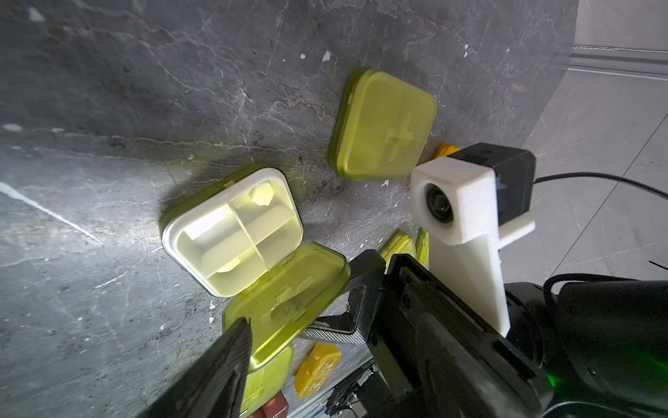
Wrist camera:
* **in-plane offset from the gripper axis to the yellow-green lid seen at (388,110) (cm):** right: 3.7; up: 6.7
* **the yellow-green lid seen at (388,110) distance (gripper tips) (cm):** 12.9
